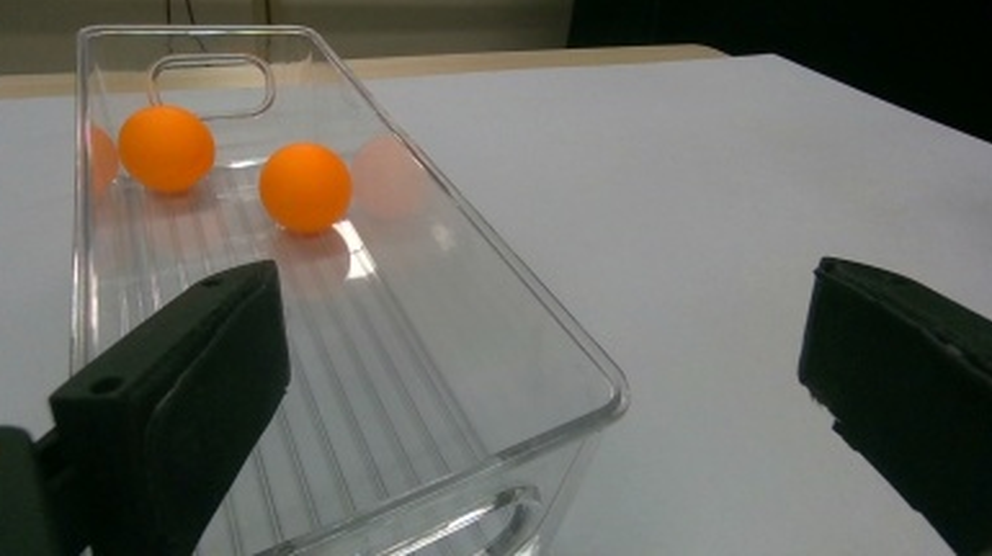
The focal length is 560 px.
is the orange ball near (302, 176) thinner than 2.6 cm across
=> No.
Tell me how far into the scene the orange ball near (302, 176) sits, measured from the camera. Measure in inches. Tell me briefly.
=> Seen from the camera, the orange ball near (302, 176) lies at a depth of 9.3 in.
